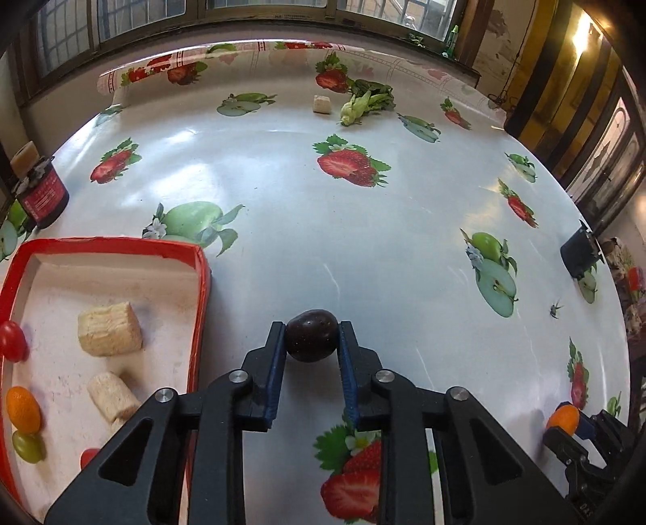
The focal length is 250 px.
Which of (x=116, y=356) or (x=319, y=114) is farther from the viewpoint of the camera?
(x=319, y=114)

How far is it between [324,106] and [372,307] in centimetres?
27.1

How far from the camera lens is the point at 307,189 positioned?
0.20 metres

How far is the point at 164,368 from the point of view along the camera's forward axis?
0.373 ft

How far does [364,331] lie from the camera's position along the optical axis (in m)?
0.14

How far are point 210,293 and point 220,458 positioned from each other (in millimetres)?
112

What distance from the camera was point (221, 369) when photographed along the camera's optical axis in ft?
0.40

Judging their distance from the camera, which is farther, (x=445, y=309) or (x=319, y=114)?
(x=319, y=114)

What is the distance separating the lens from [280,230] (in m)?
0.17

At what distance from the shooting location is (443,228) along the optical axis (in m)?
0.20

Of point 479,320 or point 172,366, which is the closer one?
point 172,366

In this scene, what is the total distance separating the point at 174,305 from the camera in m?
0.13

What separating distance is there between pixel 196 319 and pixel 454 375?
15.7 centimetres

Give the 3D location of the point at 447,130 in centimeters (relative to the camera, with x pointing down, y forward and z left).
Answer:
(-23.9, 34.4, -24.4)

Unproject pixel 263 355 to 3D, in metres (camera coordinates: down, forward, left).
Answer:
(0.036, 0.092, 0.018)

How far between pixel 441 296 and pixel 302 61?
1.395 ft

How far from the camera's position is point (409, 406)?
6.2 cm

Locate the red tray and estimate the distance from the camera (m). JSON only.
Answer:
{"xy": [202, 278], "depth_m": 0.116}
